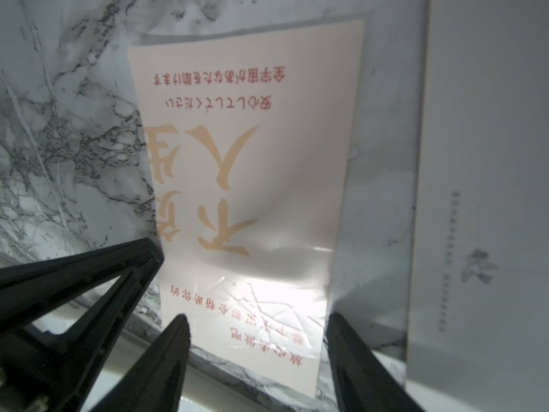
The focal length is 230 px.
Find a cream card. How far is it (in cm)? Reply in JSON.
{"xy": [248, 102], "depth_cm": 9.2}
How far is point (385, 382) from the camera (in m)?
0.061
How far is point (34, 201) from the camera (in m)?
0.189
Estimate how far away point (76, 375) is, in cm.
9.4
